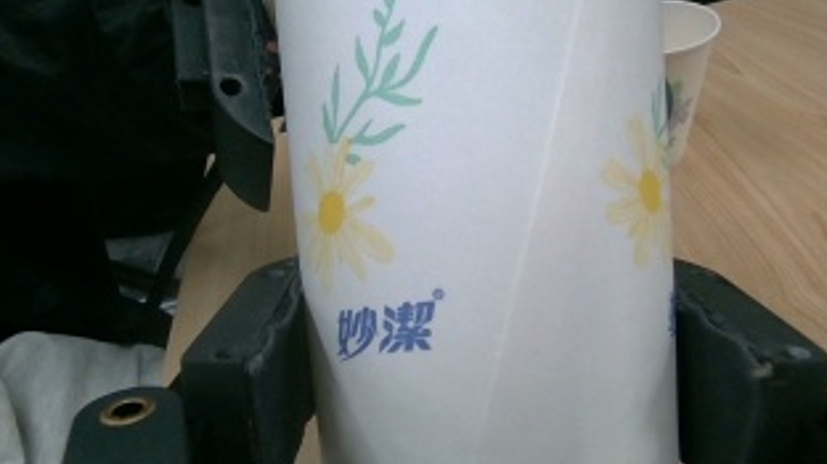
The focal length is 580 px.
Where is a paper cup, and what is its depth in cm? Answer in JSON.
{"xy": [475, 128], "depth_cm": 6.9}
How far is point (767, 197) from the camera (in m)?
0.31
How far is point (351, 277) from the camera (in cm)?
7.5
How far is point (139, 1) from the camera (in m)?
0.25
